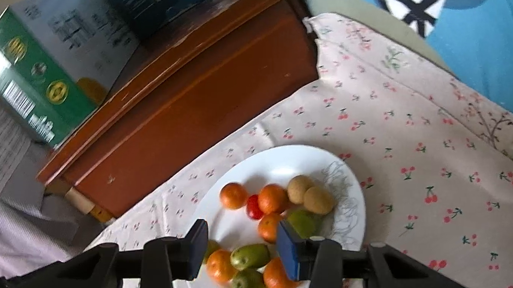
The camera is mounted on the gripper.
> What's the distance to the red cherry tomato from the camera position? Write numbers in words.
two hundred eighty-nine millimetres
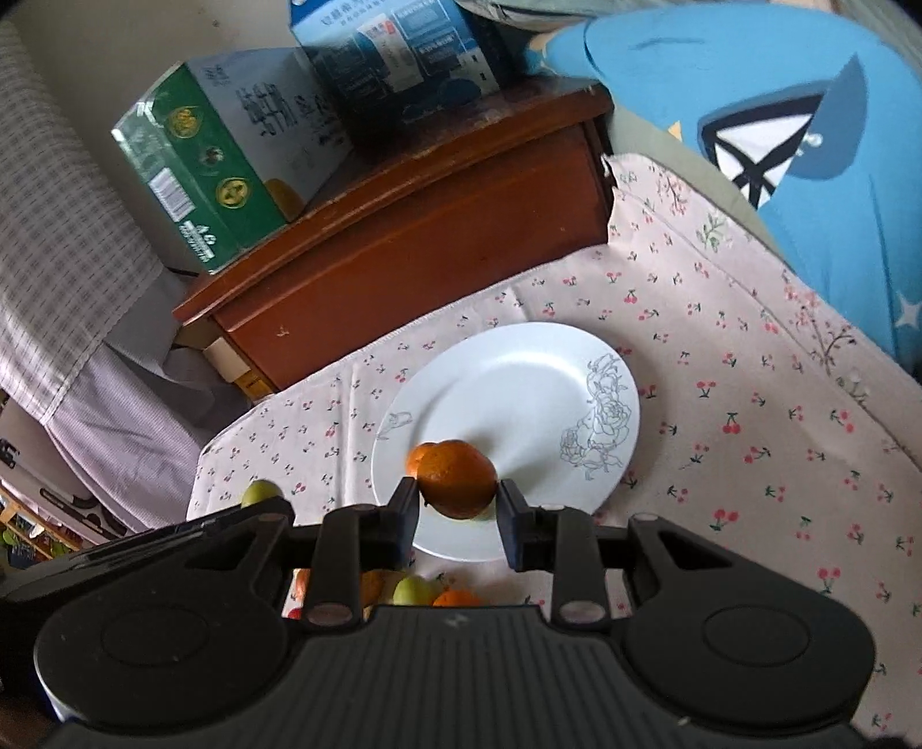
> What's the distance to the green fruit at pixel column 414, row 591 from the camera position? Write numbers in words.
two hundred thirty-four millimetres
